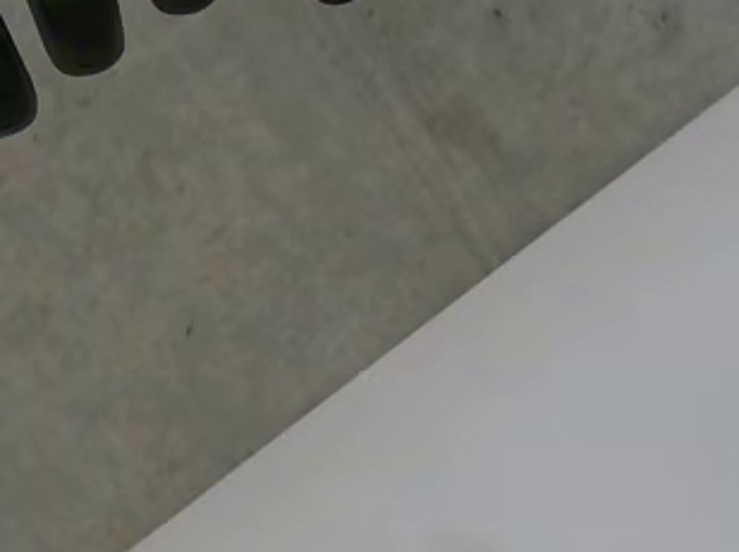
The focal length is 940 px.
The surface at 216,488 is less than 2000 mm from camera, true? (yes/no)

Yes

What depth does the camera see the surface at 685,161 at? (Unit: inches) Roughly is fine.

Approximately 27 in

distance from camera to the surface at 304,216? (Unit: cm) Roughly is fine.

Approximately 66 cm

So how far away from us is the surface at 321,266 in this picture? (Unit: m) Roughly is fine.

Approximately 0.66 m

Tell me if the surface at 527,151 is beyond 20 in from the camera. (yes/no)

Yes

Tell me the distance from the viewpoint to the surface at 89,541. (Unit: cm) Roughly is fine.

Approximately 64 cm

